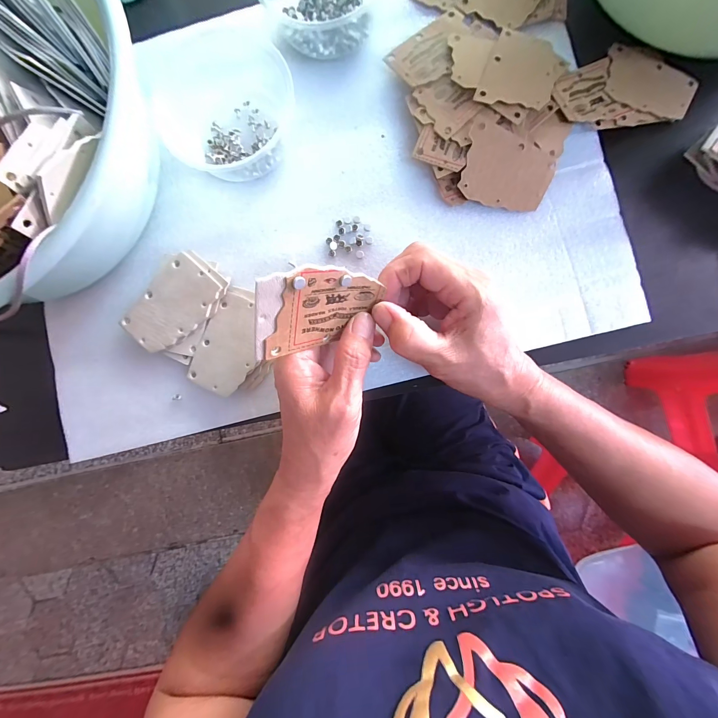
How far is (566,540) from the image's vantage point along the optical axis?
976mm

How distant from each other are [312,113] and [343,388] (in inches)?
10.16

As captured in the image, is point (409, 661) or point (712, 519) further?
point (712, 519)

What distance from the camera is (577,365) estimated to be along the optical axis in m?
0.99

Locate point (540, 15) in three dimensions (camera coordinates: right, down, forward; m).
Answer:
(0.157, -0.298, 0.278)

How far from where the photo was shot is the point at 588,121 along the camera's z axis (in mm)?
268

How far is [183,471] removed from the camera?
3.460 ft

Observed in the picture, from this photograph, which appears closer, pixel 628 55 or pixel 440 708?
pixel 440 708

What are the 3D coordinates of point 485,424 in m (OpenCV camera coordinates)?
(0.174, 0.090, 0.441)

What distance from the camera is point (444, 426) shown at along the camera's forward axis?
0.43 m

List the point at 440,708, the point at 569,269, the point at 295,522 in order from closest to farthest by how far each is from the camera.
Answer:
the point at 440,708 < the point at 295,522 < the point at 569,269

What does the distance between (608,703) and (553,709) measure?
25 mm

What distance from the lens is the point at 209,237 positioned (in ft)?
0.97

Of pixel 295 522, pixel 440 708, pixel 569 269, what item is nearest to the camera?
pixel 440 708

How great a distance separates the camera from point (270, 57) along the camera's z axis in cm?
28.6

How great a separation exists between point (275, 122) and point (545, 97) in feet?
0.75

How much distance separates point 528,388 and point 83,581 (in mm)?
1520

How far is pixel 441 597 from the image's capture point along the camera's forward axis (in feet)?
0.74

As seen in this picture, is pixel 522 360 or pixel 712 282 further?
pixel 712 282

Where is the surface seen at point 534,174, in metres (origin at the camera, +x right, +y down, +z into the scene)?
(0.146, -0.154, 0.266)

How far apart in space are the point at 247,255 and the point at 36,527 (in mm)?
1457

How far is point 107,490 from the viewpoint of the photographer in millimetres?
1072

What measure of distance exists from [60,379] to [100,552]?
1.19 meters
